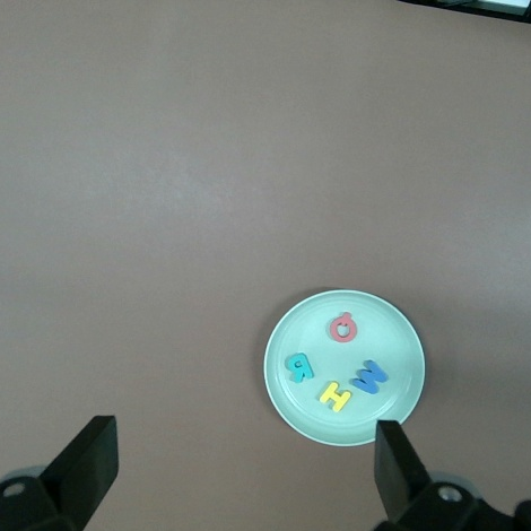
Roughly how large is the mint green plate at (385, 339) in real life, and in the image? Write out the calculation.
True size ≈ 19.7 cm
Opposite edges: (264, 368), (424, 368)
Size in pixels = 424 - 264 = 160 px
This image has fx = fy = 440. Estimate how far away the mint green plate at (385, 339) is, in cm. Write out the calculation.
Distance = focal length * true size / size in pixels = 440 * 19.7 / 160 = 54.2 cm
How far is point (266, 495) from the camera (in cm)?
59.2
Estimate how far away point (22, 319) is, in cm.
59.3
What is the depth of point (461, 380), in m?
0.56
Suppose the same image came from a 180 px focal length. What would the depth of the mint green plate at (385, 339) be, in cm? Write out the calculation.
Distance = focal length * true size / size in pixels = 180 * 19.7 / 160 = 22.2 cm
